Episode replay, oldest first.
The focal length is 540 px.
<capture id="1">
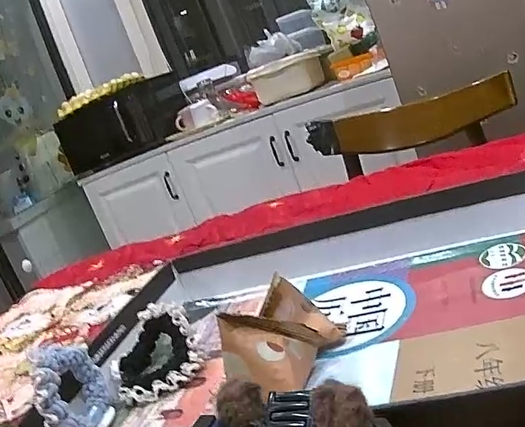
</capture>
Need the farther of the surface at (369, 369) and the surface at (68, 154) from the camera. the surface at (68, 154)
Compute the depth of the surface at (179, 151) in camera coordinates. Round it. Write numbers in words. two hundred five centimetres
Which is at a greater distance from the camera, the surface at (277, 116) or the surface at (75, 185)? the surface at (75, 185)
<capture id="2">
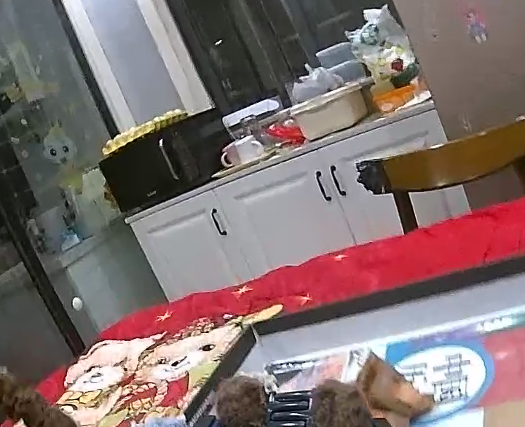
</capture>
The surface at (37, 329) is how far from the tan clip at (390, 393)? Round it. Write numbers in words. one hundred ninety-one centimetres
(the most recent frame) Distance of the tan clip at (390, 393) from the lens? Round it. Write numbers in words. twenty-eight centimetres
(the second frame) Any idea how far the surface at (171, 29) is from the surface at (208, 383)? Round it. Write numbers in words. two hundred thirty-three centimetres
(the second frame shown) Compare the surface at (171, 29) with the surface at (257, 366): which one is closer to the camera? the surface at (257, 366)
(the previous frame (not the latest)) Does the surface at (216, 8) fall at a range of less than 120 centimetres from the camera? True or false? false
